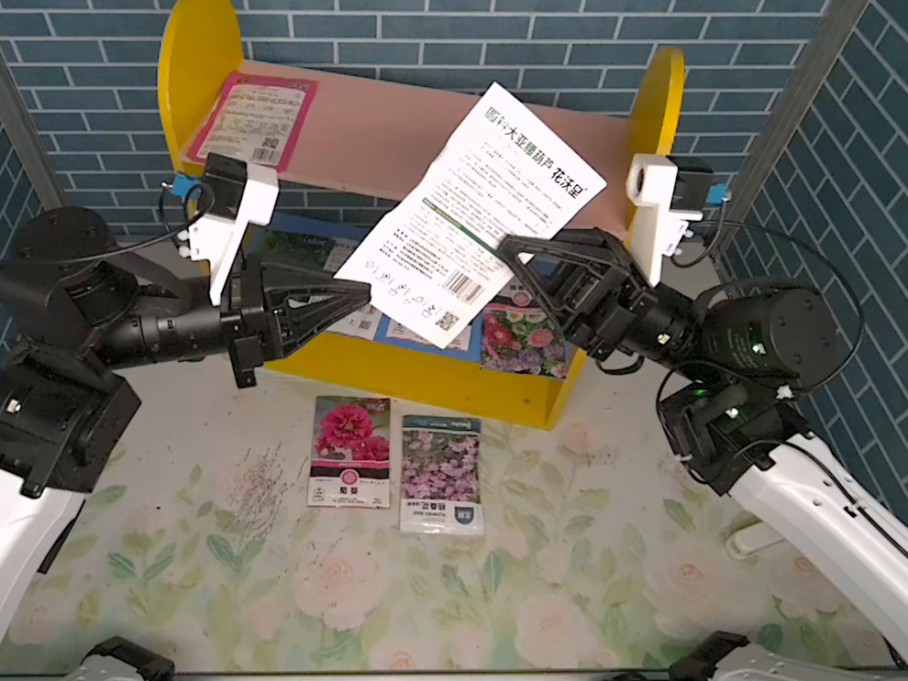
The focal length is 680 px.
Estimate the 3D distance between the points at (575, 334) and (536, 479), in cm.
51.5
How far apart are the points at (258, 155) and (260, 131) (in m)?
0.045
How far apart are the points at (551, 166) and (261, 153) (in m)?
0.375
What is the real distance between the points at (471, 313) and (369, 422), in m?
0.508
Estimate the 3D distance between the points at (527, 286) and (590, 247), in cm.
5.3
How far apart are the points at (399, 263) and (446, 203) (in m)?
0.054
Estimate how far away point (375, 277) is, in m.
0.486
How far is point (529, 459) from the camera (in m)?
0.962
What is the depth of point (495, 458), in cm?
96.2
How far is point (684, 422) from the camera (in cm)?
51.5
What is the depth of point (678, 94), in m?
0.619
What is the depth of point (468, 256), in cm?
49.3
